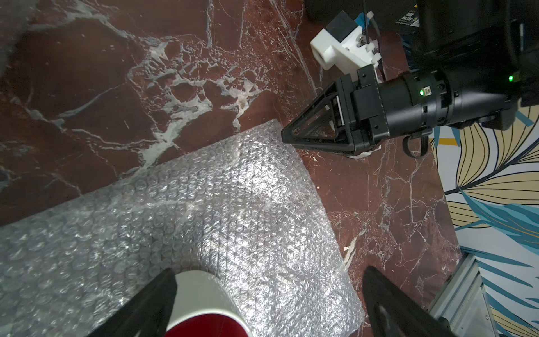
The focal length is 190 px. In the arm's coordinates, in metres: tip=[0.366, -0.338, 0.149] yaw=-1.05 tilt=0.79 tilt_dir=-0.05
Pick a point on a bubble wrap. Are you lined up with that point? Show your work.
Bubble wrap: pixel (223, 212)
Where the gripper would land if lowered vertically: (212, 236)
Error right in the picture ≈ 0.012 m
Error up in the picture ≈ 0.023 m
Picture right, in the arm's axes = (cos(yaw), sin(yaw)) = (cos(-1.05), sin(-1.05)) = (0.498, -0.867)
Picture up, in the arm's axes = (-sin(yaw), cos(yaw)) = (0.867, 0.498)
Move = error right × picture right + error up × picture up = 0.012 × (0.498, -0.867) + 0.023 × (0.867, 0.498) = (0.026, 0.001) m
Goal = tip + move = (0.366, -0.338) + (0.026, 0.001) = (0.392, -0.337) m
Length of the move = √(0.026² + 0.001²) = 0.026 m
Lined up (within 0.02 m)? 0.026 ≥ 0.02, so no
